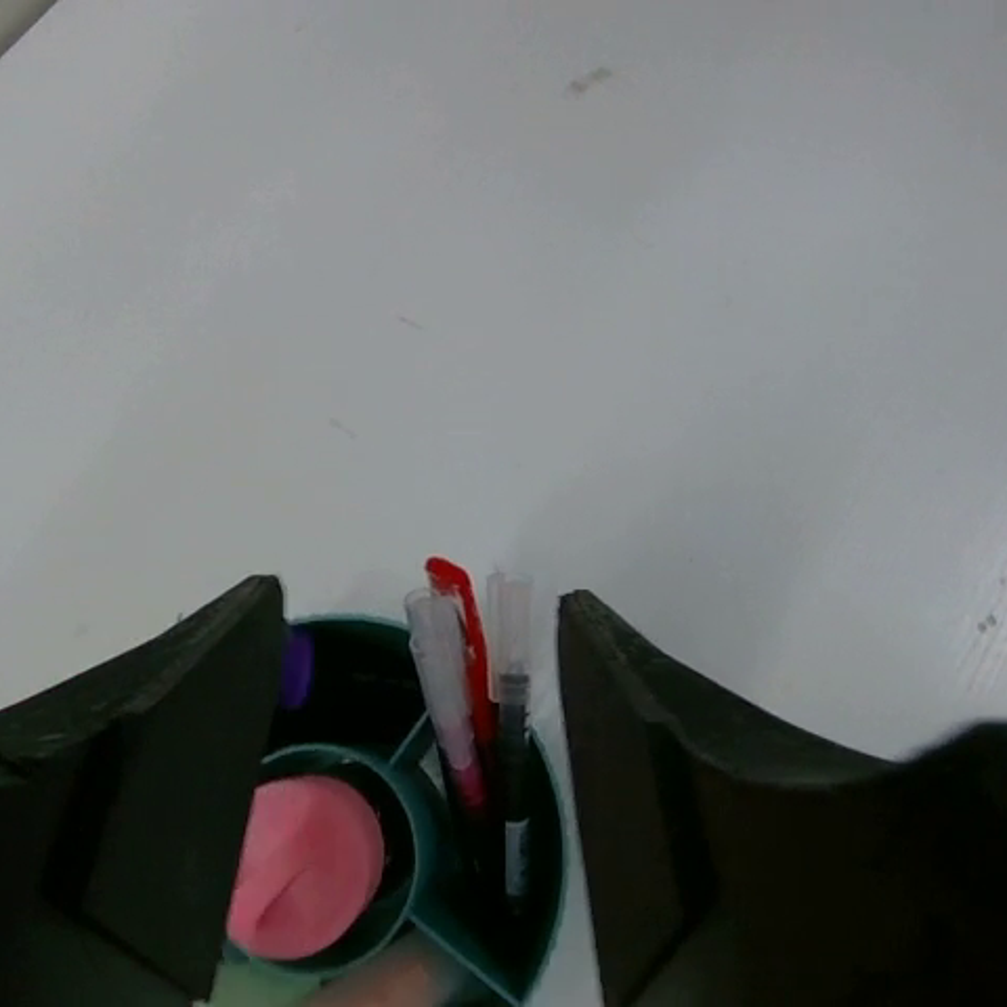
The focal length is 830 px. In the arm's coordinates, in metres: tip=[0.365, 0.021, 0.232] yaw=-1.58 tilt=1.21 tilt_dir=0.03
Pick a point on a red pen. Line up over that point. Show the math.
Red pen: at (479, 670)
Where the gripper would land: (460, 670)
Error right in the image ≈ 0.004 m
Error up in the image ≈ 0.002 m
Image right, in the arm's axes = (cos(yaw), sin(yaw)) = (cos(-1.58), sin(-1.58)) = (-0.009, -1.000)
Image up, in the arm's axes = (-sin(yaw), cos(yaw)) = (1.000, -0.009)
Move = error right · image right + error up · image up = 0.004 · (-0.009, -1.000) + 0.002 · (1.000, -0.009) = (0.002, -0.004) m
Goal = tip + move = (0.365, 0.021) + (0.002, -0.004) = (0.367, 0.017) m
Distance to move = √(0.002² + (-0.004)²) = 0.004 m
Lined up already (within 0.02 m)? 0.004 < 0.02, so yes
